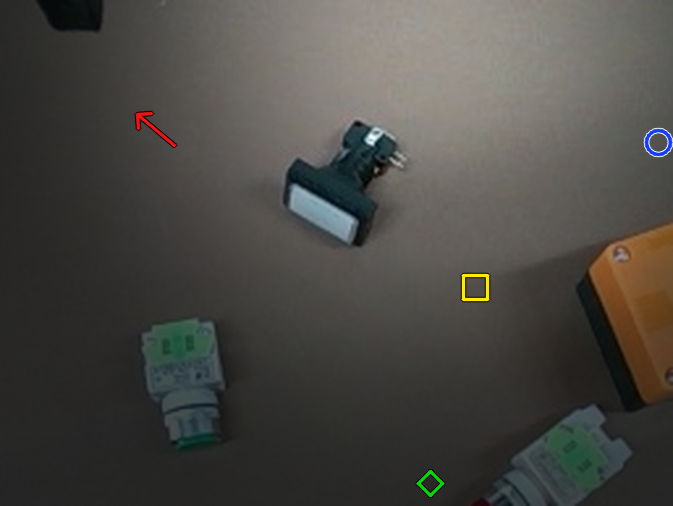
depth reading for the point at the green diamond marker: 0.52 m
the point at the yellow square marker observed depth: 0.55 m
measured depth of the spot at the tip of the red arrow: 0.58 m
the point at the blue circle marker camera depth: 0.58 m
